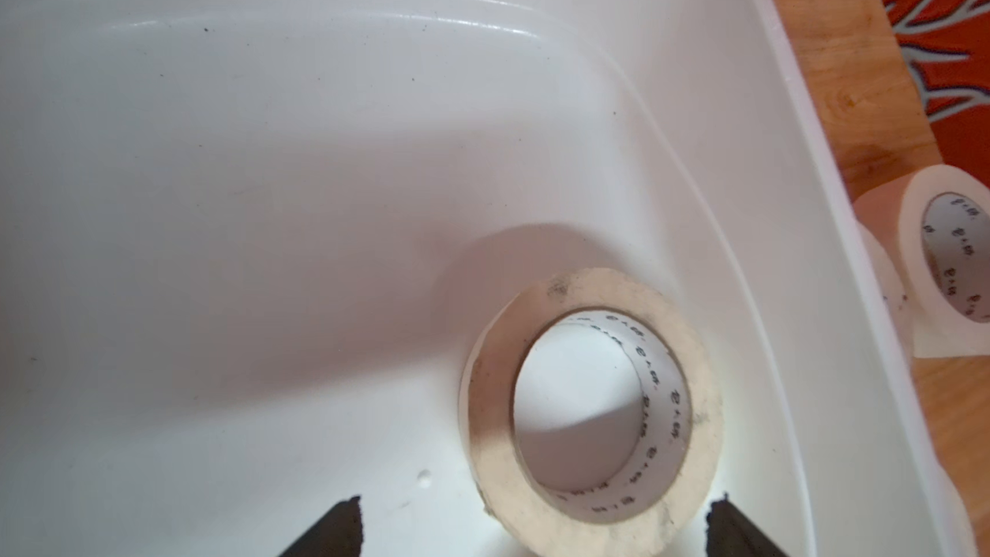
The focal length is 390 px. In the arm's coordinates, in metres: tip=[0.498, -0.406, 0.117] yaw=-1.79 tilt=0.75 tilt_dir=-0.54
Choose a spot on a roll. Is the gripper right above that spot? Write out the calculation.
Roll: at (593, 530)
Going straight down, the gripper lands at: (488, 479)
Gap right in the picture ~ 0.042 m
Gap up in the picture ~ -0.019 m
Picture right, in the arm's axes = (cos(yaw), sin(yaw)) = (cos(-1.79), sin(-1.79)) = (-0.217, -0.976)
Picture up, in the arm's axes = (-sin(yaw), cos(yaw)) = (0.976, -0.217)
Move = gap right * picture right + gap up * picture up = 0.042 * (-0.217, -0.976) + (-0.019) * (0.976, -0.217) = (-0.028, -0.037) m
Target = tip + move = (0.498, -0.406) + (-0.028, -0.037) = (0.470, -0.443) m
Distance to move = sqrt((-0.028)**2 + (-0.037)**2) = 0.046 m
Lined up (within 0.02 m)? 0.046 >= 0.02, so no
